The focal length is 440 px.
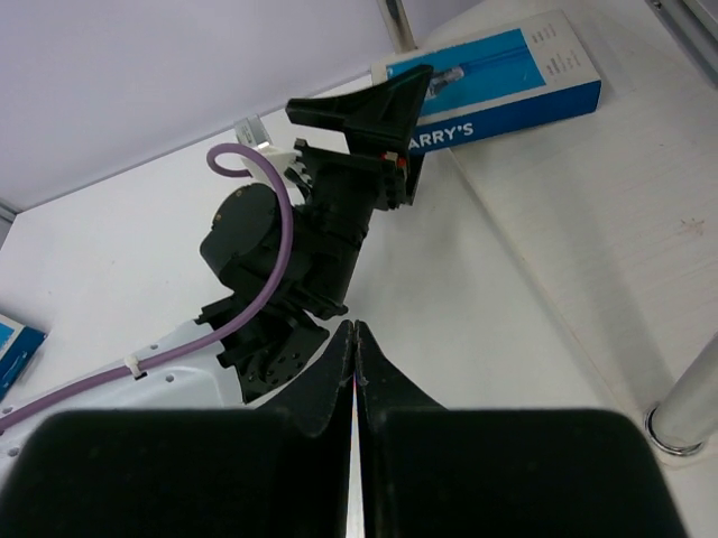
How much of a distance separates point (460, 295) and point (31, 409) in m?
0.34

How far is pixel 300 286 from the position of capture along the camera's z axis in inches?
12.30

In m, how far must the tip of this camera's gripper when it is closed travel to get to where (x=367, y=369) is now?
0.05

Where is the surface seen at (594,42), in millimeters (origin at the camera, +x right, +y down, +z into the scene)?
(227, -219, 415)

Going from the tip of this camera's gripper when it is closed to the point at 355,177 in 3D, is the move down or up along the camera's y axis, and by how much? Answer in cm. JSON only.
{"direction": "up", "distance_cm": 9.5}

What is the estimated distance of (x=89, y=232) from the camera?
0.73 metres

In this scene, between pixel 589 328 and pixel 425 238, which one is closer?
pixel 589 328

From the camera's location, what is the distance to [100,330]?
1.960 ft

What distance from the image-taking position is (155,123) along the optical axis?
73.8 centimetres

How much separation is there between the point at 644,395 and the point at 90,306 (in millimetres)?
672

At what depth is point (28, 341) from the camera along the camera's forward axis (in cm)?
61.8

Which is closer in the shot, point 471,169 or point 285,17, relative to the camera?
point 471,169

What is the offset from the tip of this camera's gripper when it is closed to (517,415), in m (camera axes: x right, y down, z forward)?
(0.014, -0.009, -0.115)

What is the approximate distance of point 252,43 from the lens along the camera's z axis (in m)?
0.63

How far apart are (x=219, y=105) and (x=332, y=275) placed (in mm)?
517

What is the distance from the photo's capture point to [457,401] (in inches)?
14.64

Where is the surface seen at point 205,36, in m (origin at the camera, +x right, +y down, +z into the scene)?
(-0.215, -0.332, 0.617)

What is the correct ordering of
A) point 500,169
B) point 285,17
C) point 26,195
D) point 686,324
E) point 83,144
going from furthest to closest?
point 26,195
point 83,144
point 285,17
point 500,169
point 686,324

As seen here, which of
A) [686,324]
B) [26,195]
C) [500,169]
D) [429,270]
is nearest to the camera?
[686,324]

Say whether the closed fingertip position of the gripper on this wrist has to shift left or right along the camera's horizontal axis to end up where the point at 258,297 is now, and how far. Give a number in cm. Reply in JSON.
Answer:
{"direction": "left", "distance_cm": 6.3}

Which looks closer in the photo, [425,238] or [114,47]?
[425,238]

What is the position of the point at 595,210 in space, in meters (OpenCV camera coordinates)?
(0.184, -0.046, 0.336)

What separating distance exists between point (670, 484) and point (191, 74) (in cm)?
74.3

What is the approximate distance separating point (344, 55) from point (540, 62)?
351 millimetres

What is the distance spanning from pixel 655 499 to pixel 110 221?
817 mm

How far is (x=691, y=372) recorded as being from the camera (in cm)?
18.7

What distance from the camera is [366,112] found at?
0.34 meters
